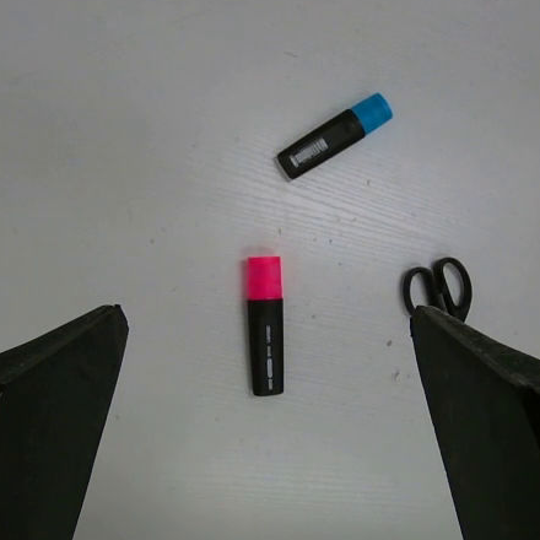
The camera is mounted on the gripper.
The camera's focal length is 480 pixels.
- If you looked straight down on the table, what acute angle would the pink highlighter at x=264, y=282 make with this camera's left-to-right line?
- 89 deg
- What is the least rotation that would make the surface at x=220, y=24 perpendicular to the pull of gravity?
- 0 deg
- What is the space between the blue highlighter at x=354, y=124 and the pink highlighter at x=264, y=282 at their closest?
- 0.064 m
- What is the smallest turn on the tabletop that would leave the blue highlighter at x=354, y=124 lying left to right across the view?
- 35 deg
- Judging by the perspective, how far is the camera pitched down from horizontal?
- 75 deg
